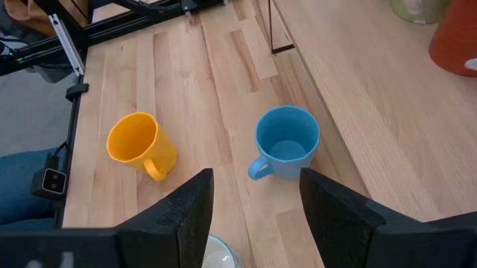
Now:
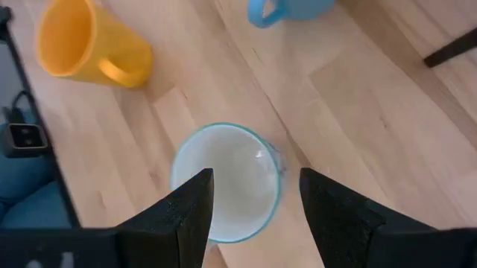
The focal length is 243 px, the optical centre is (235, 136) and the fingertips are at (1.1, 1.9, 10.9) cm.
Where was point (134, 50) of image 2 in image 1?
[167, 156]
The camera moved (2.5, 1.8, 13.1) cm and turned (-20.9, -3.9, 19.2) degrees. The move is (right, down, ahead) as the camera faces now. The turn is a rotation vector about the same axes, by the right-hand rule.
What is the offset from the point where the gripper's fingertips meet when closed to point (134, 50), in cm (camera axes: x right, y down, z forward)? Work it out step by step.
Match in image 1: (167, 156)
Lens distortion: small
Corrected for the turn = (167, 156) rotated by (20.9, 3.9, -19.2) degrees = (179, 87)
Disparity in x = 179 - 134 = 45 px
Pixels from centre = 179 - 235 = -56 px
Depth = (focal length * move right - pixels from centre * move ahead) / disparity = (243 * 2.5 - (-56) * 13.1) / 45 = (607.5 - (-733.6)) / 45 = 1341.1 / 45 = 29.8 cm
Right of the camera ≈ -12.5 cm
Down from the camera ≈ -10.7 cm
From the fingertips = (right, down, depth) - fingertips = (-12.5, -10.7, 29.8) - (1.1, 1.9, 10.9) = (-13.6, -12.6, 18.9) cm
If I closed now, would that point be between the fingertips? no
